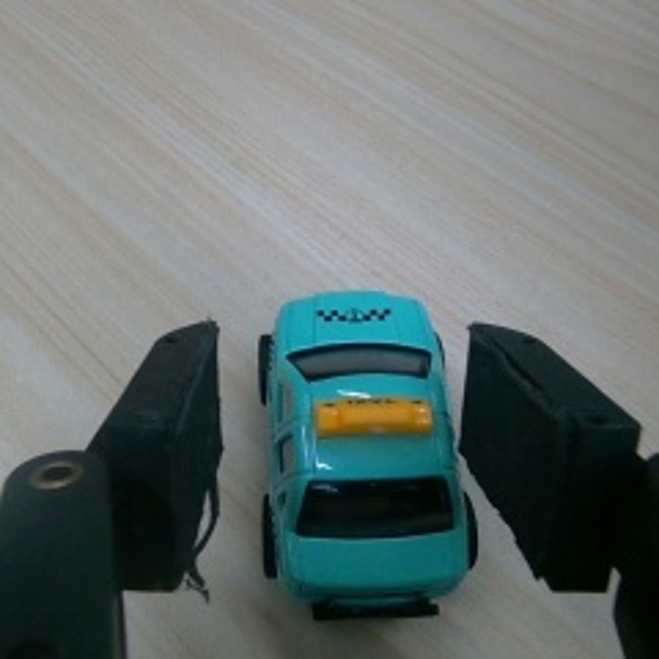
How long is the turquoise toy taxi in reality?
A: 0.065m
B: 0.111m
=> A
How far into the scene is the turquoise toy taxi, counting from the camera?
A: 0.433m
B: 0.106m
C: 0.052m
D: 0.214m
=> B
